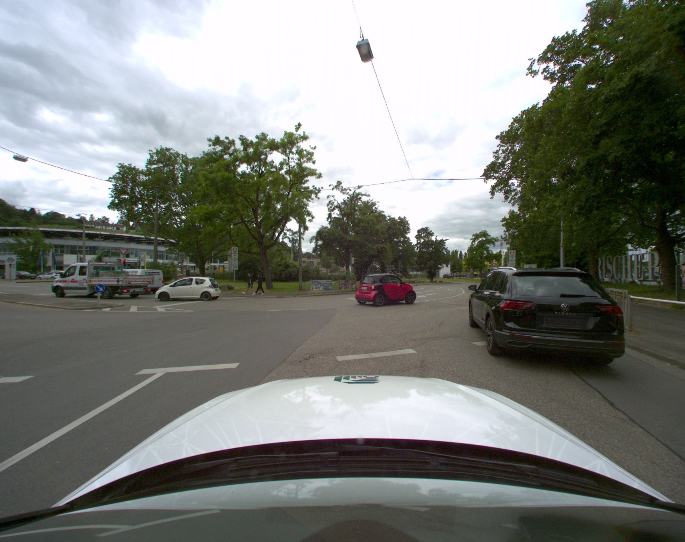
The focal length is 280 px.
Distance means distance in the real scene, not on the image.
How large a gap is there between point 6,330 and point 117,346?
5154 millimetres

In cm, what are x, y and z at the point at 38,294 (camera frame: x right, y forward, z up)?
(-2172, 2067, -164)

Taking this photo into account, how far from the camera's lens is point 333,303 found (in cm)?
1427

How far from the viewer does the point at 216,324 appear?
8.67 m

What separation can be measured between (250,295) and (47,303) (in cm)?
1076

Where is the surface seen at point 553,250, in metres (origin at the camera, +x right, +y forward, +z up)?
(24.79, 31.28, 2.38)

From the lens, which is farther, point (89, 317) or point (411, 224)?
point (411, 224)

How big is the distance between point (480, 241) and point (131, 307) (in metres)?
72.0

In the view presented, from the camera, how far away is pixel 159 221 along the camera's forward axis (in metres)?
41.0

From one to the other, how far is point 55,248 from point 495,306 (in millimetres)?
109729

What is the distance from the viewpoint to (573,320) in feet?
13.2

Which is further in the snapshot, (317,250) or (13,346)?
(317,250)

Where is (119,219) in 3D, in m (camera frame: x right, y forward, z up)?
(-28.15, 36.23, 6.41)

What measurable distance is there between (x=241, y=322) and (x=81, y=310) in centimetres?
870

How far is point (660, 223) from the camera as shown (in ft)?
47.5

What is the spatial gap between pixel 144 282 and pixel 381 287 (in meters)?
16.1

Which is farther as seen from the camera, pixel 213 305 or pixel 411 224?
pixel 411 224

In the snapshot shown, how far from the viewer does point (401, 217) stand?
48702 millimetres

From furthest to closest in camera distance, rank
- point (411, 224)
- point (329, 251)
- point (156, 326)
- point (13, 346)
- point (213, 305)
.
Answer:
point (411, 224)
point (329, 251)
point (213, 305)
point (156, 326)
point (13, 346)

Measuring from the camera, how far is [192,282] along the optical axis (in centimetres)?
1691

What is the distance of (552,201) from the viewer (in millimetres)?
14742

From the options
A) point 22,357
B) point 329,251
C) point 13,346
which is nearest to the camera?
point 22,357

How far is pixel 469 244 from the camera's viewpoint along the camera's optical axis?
70.7 metres
